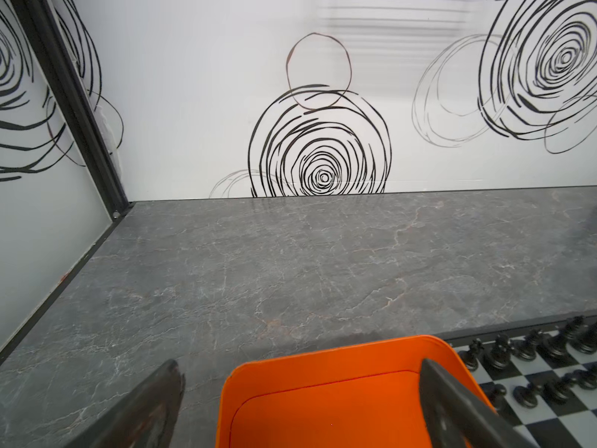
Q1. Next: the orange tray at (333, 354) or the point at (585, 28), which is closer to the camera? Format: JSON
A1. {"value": "orange tray at (333, 354)"}

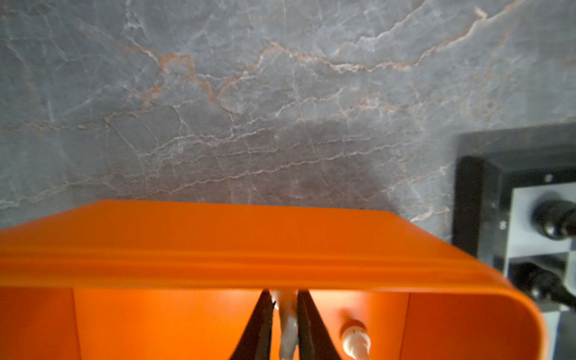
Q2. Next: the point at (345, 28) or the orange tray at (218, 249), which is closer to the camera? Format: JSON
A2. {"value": "orange tray at (218, 249)"}

